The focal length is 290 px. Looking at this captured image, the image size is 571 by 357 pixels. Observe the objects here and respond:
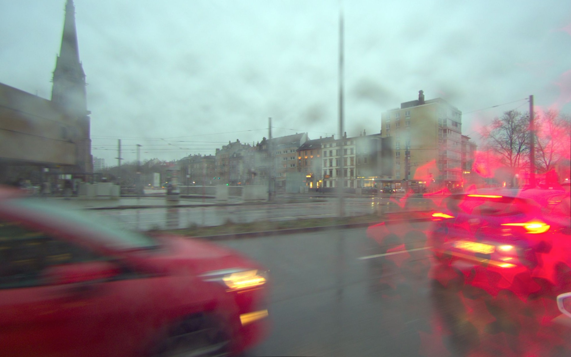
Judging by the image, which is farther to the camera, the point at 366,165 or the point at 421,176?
the point at 421,176

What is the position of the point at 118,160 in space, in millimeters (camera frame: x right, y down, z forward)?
(-21963, -2466, 38080)

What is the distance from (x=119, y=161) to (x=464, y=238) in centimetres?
4176

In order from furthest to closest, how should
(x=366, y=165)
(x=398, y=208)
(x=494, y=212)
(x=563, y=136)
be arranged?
(x=563, y=136), (x=398, y=208), (x=366, y=165), (x=494, y=212)

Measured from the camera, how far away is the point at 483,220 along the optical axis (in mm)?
4443

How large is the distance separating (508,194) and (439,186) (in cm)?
8452

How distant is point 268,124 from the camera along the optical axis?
26.1 meters

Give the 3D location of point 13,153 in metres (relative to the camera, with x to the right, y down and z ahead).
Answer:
(-18.66, -1.80, 19.90)

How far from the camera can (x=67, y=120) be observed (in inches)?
974

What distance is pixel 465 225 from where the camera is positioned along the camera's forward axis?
4614 millimetres

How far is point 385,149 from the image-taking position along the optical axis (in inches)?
483

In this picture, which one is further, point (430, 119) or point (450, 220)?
point (430, 119)

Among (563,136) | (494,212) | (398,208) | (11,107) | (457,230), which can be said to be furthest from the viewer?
(563,136)

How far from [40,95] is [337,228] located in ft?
83.0

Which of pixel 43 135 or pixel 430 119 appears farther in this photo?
pixel 430 119

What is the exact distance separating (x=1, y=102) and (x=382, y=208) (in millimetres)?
24595

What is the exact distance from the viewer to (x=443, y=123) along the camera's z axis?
79537mm

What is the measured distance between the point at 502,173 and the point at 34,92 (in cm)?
8312

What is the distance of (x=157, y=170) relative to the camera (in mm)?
56873

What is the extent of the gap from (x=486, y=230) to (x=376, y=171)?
844 centimetres

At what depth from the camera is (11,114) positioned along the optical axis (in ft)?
64.9

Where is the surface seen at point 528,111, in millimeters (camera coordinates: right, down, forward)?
(15958, -4394, 19422)

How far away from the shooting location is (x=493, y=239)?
14.4 ft
